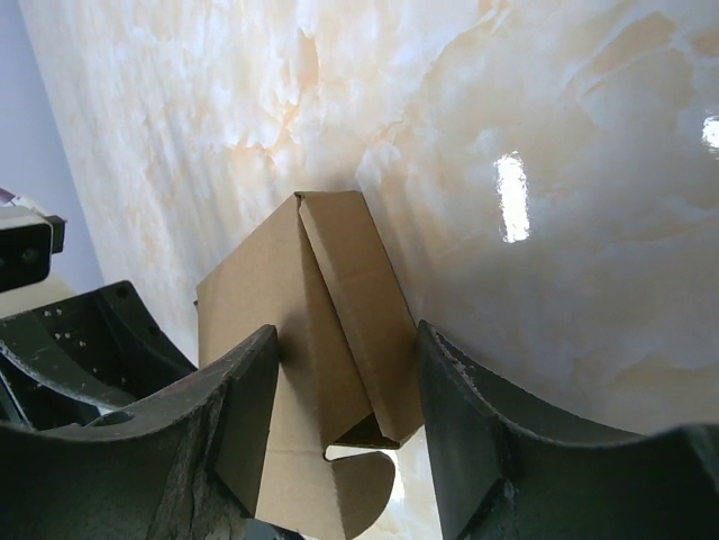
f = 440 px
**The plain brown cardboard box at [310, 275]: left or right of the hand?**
left

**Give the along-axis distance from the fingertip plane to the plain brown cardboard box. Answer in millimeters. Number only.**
9

